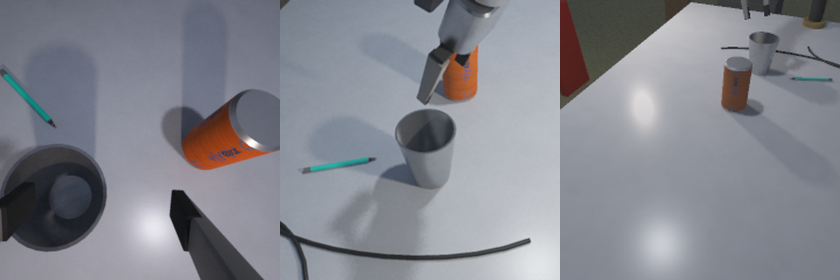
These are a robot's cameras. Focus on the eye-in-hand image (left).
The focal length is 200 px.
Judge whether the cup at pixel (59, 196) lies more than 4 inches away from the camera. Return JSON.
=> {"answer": true}
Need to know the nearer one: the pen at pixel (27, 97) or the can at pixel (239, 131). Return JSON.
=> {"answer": "can"}
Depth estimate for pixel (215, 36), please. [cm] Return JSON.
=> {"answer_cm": 39.3}
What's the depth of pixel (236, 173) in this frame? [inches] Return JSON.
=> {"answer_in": 12.4}
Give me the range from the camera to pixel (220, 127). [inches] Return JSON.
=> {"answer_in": 8.4}
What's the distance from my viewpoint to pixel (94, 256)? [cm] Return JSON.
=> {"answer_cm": 24.3}
